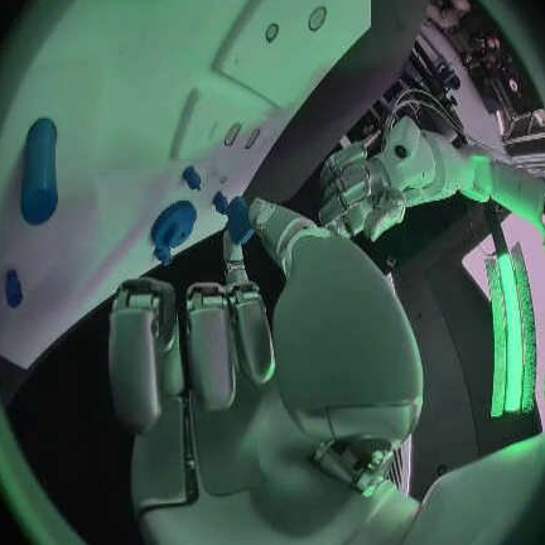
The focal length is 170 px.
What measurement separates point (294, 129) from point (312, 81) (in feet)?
0.280

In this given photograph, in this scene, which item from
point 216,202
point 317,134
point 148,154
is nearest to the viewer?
point 148,154

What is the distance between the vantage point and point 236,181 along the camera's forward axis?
24.0cm

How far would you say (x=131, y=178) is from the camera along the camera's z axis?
3.65 inches

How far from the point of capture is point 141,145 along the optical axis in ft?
0.269

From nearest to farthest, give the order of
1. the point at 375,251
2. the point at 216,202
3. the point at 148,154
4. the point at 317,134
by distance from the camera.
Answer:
the point at 148,154 → the point at 216,202 → the point at 317,134 → the point at 375,251

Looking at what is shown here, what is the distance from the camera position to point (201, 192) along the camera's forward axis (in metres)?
0.191

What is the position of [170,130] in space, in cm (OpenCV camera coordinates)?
(-7.4, -8.2, 9.4)

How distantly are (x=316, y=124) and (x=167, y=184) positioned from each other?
11.04 inches

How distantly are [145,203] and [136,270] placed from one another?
0.330 ft

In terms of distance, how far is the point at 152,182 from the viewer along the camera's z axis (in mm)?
114

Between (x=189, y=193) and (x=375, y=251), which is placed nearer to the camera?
(x=189, y=193)

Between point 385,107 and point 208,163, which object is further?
point 385,107

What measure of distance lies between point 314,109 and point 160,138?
24.1cm

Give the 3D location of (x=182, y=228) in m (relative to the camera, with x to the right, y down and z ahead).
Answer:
(-0.108, -0.041, 0.184)

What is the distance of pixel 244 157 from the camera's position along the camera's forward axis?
201 mm

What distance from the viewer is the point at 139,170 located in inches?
3.73

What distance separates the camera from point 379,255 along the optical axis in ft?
8.054

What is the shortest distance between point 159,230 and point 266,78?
0.160 meters

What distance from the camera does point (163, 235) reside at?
16.8cm

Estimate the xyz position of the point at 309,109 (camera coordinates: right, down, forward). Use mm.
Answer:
(57, -204, 213)

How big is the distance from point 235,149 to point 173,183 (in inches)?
2.96

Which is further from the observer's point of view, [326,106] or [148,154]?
[326,106]
